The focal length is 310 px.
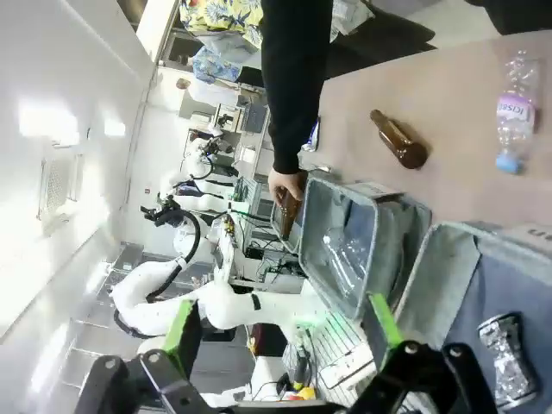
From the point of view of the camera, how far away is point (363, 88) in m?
0.760

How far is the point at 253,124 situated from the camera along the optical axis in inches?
89.17

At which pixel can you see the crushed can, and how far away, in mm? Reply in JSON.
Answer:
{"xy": [509, 363], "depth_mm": 241}

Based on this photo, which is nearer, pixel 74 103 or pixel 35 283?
pixel 35 283

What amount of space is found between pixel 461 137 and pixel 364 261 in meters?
0.323

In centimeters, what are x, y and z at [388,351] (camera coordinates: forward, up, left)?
(10.2, -5.1, -4.2)

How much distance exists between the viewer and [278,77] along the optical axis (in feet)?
1.621

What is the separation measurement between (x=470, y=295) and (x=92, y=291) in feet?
14.685

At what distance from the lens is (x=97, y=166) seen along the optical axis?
3.387 meters

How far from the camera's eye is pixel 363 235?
659mm

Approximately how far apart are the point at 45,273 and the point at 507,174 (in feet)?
10.486

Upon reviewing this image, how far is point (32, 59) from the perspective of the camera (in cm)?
155.1

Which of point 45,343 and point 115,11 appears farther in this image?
point 115,11

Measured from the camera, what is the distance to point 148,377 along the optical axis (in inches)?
3.62

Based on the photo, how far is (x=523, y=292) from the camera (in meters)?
0.280

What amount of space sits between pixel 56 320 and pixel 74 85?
7.731 ft

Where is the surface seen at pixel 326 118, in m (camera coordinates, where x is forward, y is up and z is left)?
(0.977, 0.312, -0.166)

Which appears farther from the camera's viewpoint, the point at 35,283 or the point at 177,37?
the point at 177,37
